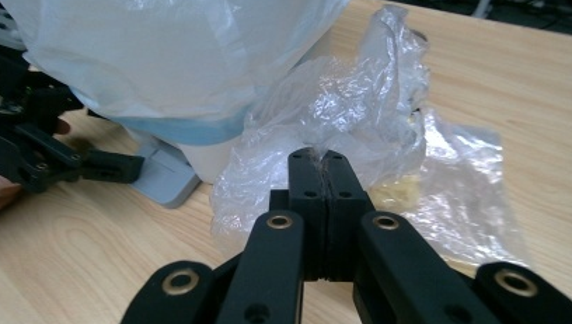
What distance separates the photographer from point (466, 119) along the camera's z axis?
0.275 m

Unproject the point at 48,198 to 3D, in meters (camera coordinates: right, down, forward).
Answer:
(-0.206, 0.032, 0.265)

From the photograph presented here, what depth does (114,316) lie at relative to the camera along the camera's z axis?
19.8 centimetres

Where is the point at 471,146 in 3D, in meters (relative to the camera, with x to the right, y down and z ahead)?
(0.155, -0.013, 0.251)

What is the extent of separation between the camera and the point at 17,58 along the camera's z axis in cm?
19.6

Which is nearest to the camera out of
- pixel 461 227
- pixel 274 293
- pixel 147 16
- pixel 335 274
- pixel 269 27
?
pixel 274 293

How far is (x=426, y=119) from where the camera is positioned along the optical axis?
10.13 inches

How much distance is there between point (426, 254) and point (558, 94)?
1.084 feet

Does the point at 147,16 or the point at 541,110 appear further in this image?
the point at 541,110

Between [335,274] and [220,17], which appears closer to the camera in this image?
[335,274]

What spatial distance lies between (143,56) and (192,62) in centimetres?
2.1

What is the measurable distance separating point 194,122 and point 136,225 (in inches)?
4.43

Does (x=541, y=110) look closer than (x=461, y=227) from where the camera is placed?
No

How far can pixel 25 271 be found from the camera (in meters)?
0.224

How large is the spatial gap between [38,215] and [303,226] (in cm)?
28.0

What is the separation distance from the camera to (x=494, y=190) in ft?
0.747

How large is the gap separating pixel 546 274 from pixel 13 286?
36.1cm

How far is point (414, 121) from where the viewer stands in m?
0.145

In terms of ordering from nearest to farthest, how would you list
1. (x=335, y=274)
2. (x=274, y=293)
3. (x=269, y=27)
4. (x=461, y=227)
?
(x=274, y=293) < (x=335, y=274) < (x=269, y=27) < (x=461, y=227)

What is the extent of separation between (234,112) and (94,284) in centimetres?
15.9

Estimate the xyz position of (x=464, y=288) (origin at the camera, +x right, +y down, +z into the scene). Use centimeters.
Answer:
(3.2, 2.2, 5.3)

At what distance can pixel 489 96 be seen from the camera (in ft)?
0.956

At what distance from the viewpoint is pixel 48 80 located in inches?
9.86
